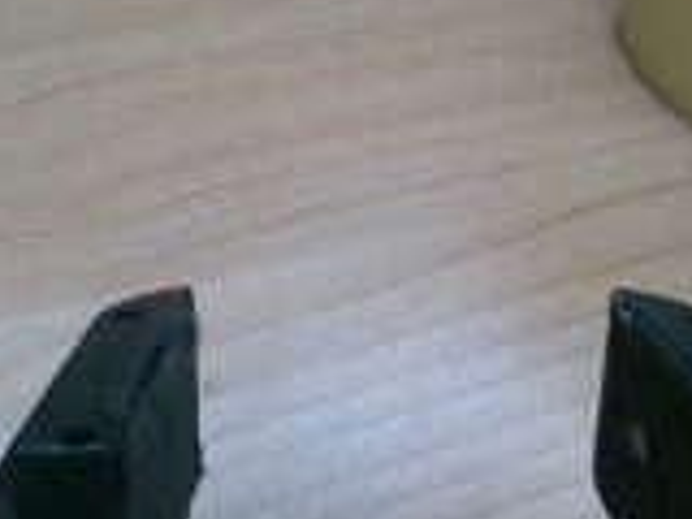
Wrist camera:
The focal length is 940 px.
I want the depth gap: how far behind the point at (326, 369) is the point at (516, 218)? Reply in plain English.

About 3cm further away.

